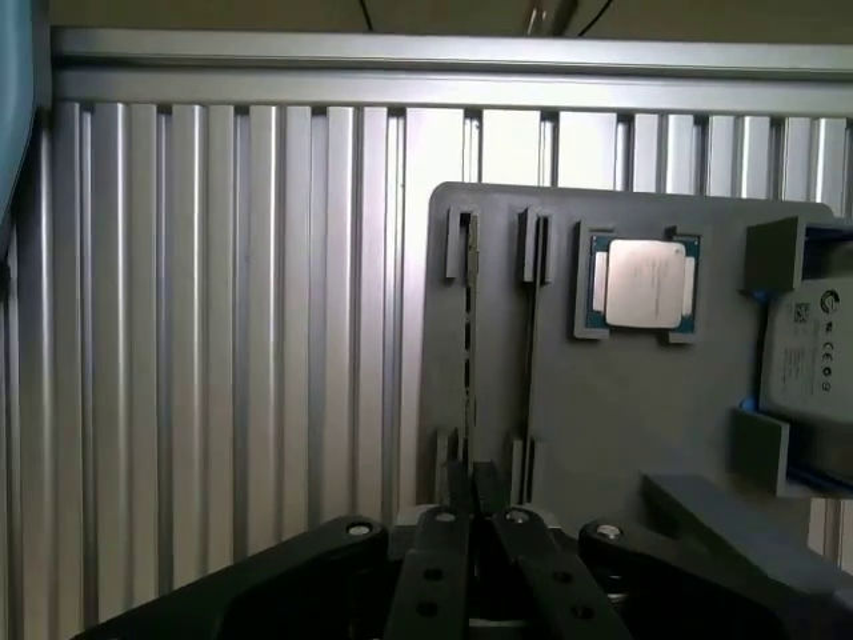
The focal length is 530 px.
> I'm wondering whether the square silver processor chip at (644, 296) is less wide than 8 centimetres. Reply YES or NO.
YES
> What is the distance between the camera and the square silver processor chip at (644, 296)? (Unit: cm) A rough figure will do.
That's 26 centimetres.
